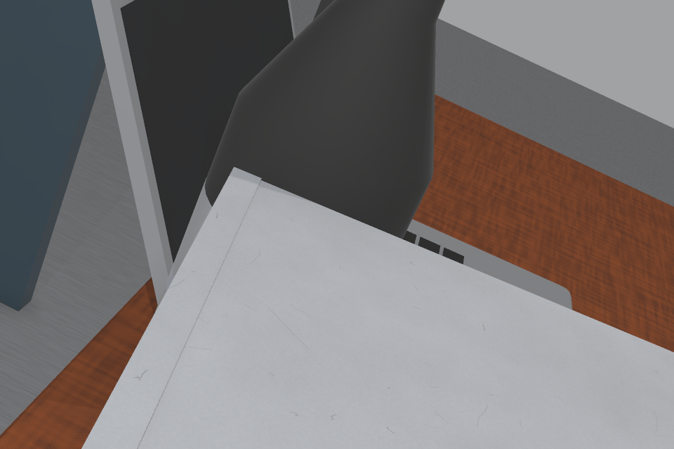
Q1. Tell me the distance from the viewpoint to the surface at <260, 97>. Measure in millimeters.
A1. around 358 millimeters

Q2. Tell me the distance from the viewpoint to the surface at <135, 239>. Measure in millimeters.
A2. around 2096 millimeters

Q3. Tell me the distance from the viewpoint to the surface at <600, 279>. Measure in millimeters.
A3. around 867 millimeters

